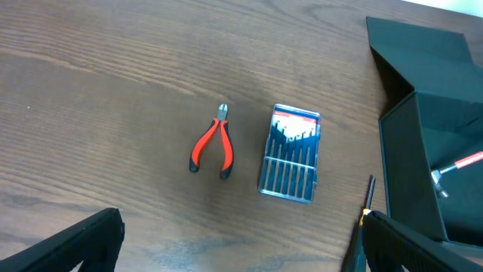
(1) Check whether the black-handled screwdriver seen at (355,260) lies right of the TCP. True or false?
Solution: true
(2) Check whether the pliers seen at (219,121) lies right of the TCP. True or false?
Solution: false
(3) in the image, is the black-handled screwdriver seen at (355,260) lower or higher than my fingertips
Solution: The black-handled screwdriver seen at (355,260) is lower in the image.
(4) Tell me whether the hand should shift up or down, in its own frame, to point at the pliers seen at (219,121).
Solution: You'd move down.
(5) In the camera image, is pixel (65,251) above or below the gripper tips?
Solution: Pixel (65,251) appears below the gripper tips in the camera image.
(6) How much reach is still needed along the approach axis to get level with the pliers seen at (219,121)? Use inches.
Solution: About 9.8 in.
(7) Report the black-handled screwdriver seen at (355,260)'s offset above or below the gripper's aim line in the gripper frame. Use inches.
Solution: Go 7.3 in down.
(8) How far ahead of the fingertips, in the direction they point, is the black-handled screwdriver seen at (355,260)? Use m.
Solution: 0.123 m from the fingertips.
